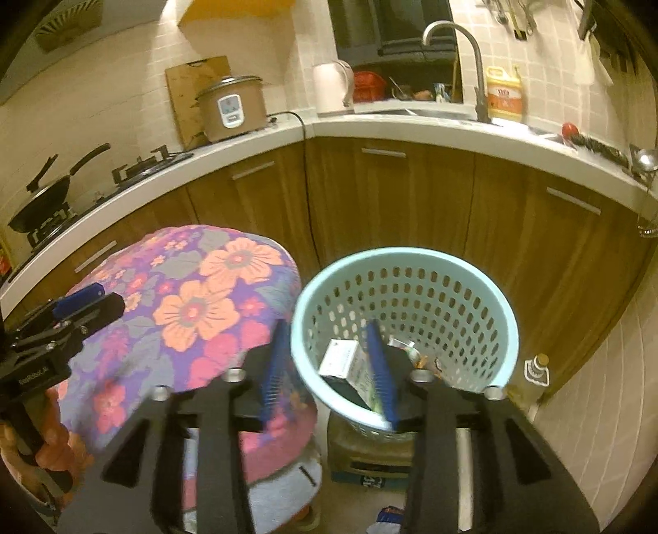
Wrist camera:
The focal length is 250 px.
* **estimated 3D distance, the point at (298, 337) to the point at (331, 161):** 0.669 metres
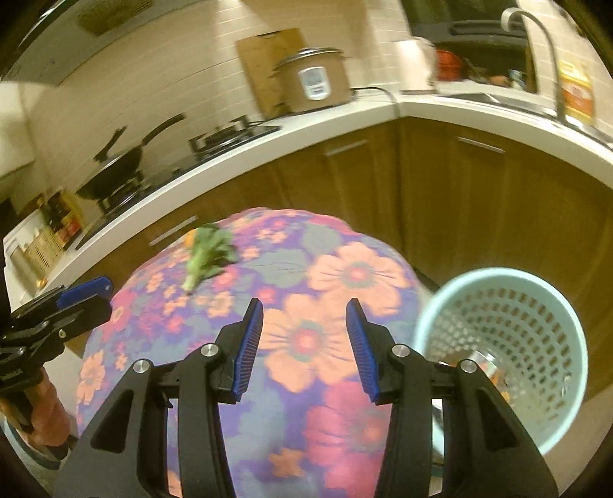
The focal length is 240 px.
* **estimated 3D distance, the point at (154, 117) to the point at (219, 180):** 0.681 metres
